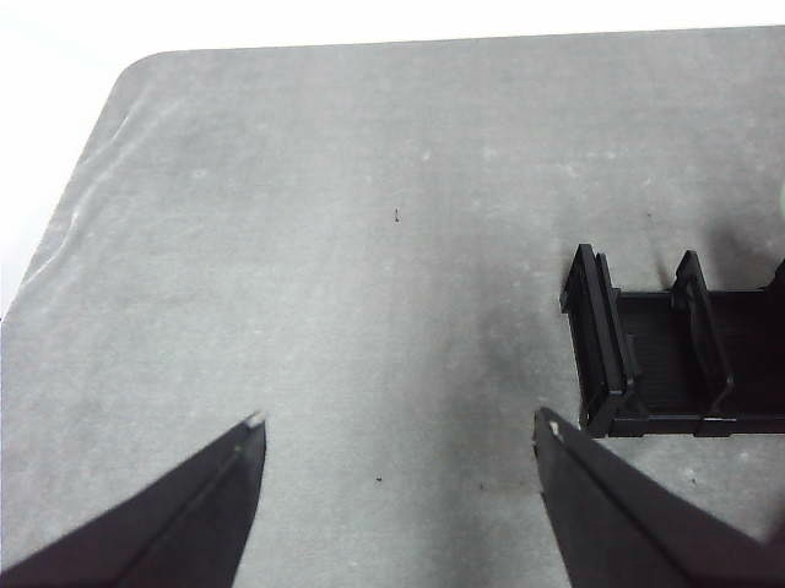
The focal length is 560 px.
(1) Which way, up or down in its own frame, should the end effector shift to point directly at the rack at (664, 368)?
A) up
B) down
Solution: B
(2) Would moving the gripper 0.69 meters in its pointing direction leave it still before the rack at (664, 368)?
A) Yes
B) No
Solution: B
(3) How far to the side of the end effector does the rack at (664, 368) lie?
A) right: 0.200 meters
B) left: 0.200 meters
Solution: A
